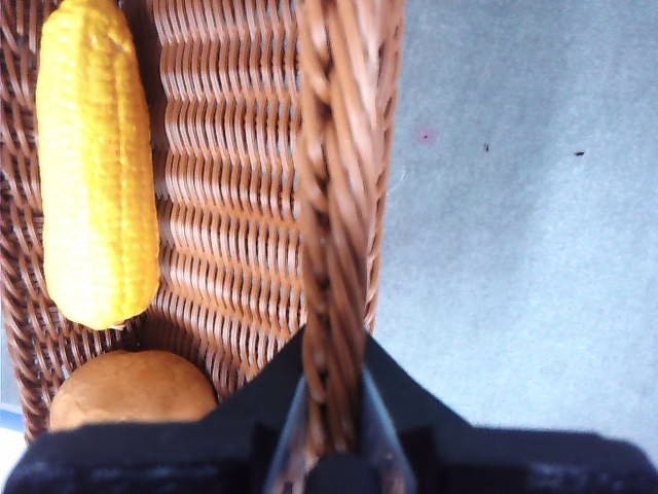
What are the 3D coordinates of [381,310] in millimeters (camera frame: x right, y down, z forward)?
(30, 44, 315)

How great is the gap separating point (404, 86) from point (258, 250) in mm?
159

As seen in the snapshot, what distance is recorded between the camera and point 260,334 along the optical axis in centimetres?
19.1

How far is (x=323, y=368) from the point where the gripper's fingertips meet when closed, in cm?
3.4

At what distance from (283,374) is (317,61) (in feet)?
0.21

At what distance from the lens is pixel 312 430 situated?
3.71 inches

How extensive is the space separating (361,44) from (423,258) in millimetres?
227

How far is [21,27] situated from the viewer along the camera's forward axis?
20.1 centimetres

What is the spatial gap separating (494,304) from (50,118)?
0.26m

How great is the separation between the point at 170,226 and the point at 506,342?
0.22m

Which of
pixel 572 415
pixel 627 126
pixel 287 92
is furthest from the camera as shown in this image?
pixel 572 415

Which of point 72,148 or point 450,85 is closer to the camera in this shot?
point 72,148

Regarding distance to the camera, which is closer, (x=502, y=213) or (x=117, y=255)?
(x=117, y=255)

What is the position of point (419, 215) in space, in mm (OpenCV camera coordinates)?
(53, -19, 299)

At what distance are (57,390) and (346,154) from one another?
206mm

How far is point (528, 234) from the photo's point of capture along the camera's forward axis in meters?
0.29

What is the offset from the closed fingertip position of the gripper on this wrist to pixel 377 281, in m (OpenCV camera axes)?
(0.015, -0.013, 0.036)

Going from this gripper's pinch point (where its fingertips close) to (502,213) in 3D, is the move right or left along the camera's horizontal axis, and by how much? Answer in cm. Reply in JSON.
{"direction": "right", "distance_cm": 10.3}

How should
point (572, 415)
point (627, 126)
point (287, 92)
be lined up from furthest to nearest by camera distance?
point (572, 415), point (627, 126), point (287, 92)

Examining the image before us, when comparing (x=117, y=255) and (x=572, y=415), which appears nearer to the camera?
(x=117, y=255)

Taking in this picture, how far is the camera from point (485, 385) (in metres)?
0.31

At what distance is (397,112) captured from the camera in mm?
289

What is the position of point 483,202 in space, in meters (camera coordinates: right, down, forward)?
(0.092, -0.027, 0.291)

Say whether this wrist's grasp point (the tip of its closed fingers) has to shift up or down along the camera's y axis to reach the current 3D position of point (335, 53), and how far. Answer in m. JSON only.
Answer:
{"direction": "up", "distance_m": 0.063}

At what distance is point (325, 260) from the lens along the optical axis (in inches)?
3.85

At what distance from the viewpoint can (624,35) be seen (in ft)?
0.86

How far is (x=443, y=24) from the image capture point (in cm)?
27.6
